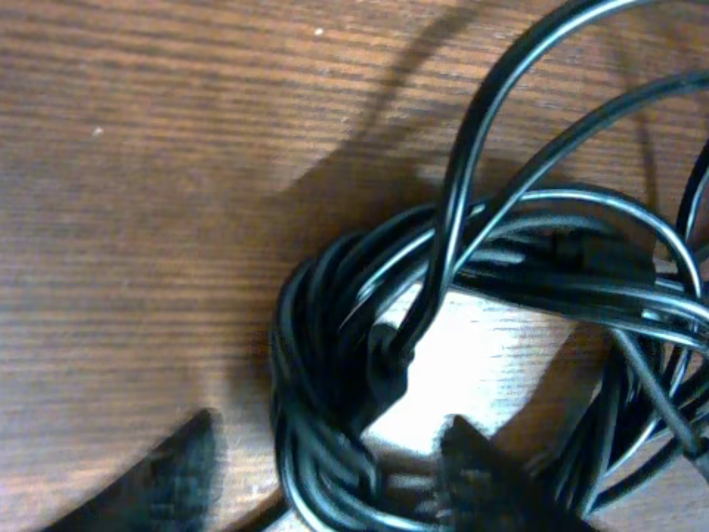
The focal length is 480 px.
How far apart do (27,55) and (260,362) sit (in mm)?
69

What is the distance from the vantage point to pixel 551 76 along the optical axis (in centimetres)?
10.6

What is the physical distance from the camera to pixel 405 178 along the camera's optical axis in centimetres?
10.2

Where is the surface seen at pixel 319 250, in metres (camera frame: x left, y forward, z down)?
(0.007, 0.099, -0.003)

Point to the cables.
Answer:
(532, 281)

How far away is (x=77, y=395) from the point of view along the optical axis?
92mm

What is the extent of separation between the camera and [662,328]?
9.7 centimetres

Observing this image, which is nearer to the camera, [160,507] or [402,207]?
[160,507]

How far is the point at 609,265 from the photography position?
3.67 inches

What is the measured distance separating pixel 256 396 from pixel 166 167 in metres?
0.05

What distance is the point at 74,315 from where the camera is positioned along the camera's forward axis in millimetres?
88

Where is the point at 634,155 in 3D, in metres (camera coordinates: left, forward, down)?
(-0.068, 0.119, -0.027)

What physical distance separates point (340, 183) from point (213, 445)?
0.181 ft

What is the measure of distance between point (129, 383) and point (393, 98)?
78mm

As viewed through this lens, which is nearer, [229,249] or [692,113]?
[229,249]

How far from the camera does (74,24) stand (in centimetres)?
7.7

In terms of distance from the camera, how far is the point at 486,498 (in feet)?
0.24

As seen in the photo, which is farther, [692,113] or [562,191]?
[692,113]
